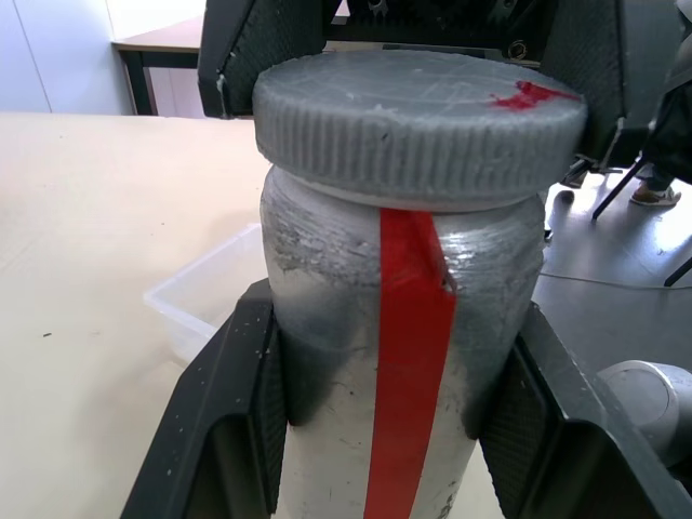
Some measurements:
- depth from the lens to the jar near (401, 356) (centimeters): 6.2
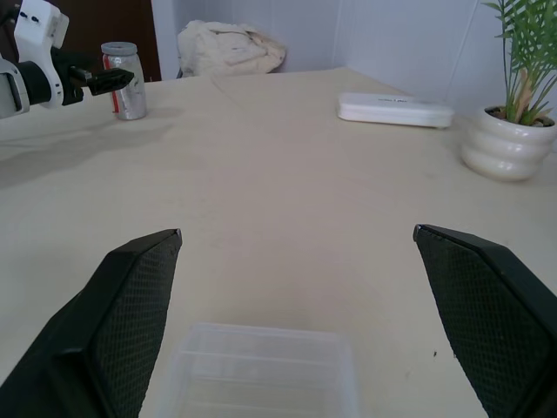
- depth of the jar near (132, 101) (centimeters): 52.5
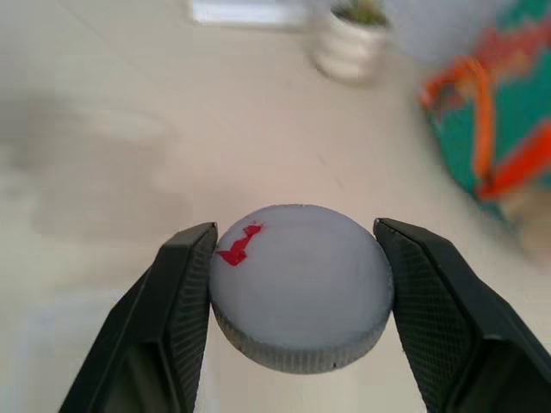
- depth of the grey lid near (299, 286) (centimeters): 8.2
